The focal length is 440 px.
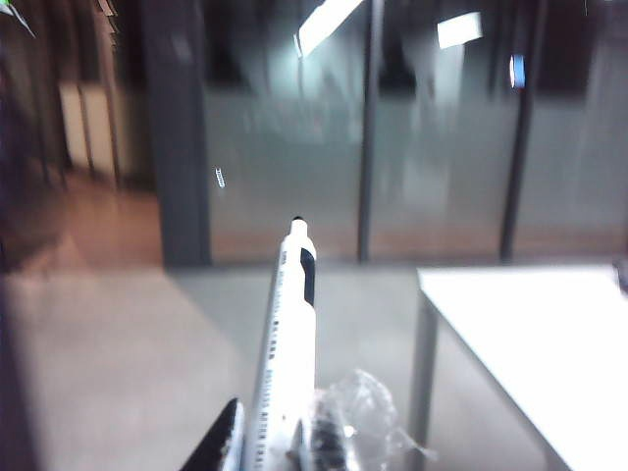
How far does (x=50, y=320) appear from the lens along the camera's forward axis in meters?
2.19

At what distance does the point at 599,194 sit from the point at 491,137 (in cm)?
98.7

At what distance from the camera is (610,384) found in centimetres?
66.2

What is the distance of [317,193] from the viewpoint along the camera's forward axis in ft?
9.49

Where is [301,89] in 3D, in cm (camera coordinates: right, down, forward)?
(-10.7, -86.6, 267.9)

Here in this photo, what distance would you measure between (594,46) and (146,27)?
9.050ft

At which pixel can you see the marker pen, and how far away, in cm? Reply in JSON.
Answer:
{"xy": [288, 344], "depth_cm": 11.3}

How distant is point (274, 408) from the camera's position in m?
0.10

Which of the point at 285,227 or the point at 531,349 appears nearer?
the point at 531,349

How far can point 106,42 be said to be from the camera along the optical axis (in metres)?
2.42

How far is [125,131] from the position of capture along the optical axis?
258.2 centimetres

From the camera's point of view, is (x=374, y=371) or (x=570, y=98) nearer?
(x=374, y=371)

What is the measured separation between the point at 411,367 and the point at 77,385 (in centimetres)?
136.7

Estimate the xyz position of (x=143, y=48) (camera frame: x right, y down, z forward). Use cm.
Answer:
(-95.8, -101.2, 244.5)

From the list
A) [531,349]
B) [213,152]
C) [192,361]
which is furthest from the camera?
[213,152]

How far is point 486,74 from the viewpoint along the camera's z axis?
9.329 feet

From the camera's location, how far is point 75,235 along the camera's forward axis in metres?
2.71

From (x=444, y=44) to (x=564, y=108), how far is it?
3.164 feet
